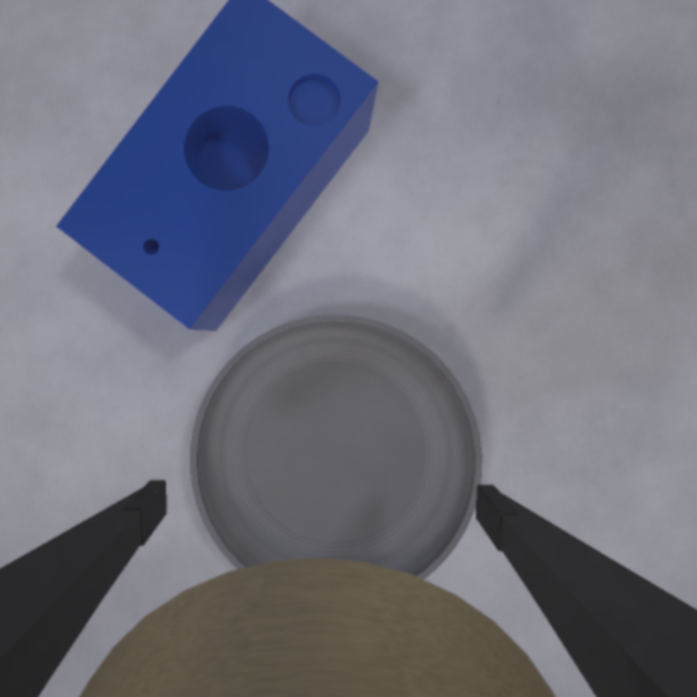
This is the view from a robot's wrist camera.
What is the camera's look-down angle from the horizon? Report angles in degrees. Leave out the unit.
87
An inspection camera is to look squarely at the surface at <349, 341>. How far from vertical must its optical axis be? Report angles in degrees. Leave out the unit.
26
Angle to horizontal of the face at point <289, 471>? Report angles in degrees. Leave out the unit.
0
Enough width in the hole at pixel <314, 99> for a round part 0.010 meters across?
yes
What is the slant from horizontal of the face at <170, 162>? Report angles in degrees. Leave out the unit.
0
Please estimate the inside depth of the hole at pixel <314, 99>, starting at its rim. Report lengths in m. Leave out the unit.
0.004
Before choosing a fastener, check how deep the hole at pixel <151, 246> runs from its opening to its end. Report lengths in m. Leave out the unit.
0.008
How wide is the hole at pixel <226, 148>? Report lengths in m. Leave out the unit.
0.035
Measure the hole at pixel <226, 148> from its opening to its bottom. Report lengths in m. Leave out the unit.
0.019
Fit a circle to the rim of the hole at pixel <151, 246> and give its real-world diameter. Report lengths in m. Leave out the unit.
0.007
